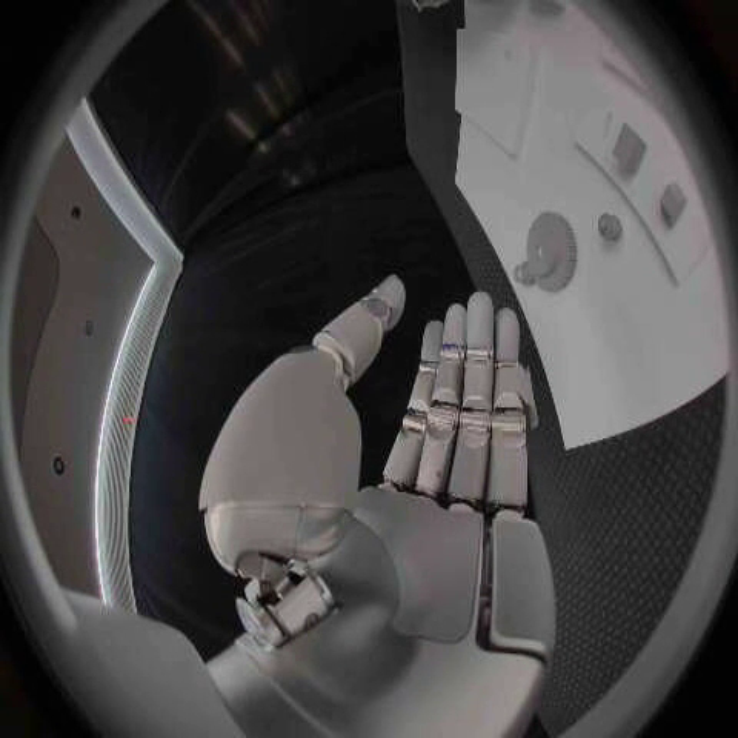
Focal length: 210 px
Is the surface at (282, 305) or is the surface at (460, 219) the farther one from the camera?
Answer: The surface at (282, 305), by depth.
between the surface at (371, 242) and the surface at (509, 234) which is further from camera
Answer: The surface at (371, 242) lies farther out.
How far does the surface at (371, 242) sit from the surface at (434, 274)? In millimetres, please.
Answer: 312 millimetres
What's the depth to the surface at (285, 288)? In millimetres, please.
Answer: The camera is 881 millimetres from the surface at (285, 288).
